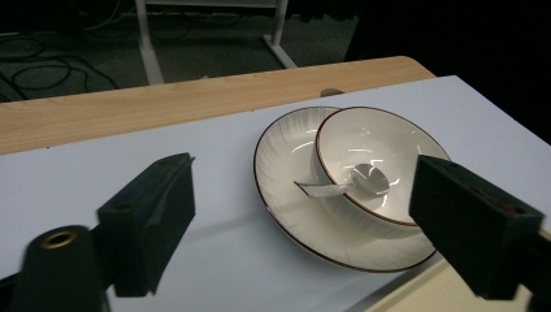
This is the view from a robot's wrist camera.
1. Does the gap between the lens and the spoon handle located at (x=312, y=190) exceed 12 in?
No.
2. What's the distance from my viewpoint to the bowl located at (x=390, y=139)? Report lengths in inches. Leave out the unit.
10
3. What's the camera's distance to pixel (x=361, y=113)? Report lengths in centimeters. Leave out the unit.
25
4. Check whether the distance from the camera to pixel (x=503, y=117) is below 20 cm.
No.
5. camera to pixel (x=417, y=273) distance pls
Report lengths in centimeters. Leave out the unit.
23
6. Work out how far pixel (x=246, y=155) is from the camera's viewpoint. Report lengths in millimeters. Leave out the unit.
290
